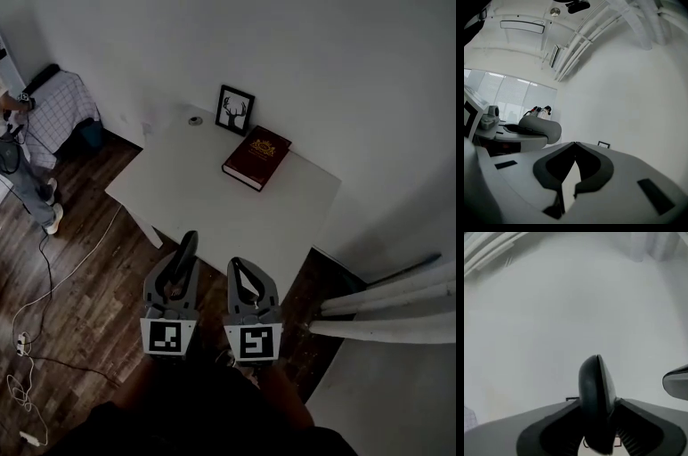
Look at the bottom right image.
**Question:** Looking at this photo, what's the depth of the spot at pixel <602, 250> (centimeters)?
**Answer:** 93.6 cm

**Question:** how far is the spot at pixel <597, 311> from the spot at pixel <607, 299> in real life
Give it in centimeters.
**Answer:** 12.2 cm

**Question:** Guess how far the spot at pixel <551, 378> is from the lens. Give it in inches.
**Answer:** 33.9 in

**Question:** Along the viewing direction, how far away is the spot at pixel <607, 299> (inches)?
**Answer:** 32.4 in

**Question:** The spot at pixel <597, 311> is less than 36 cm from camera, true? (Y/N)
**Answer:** N

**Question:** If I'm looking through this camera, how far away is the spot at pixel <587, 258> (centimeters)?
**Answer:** 96.8 cm

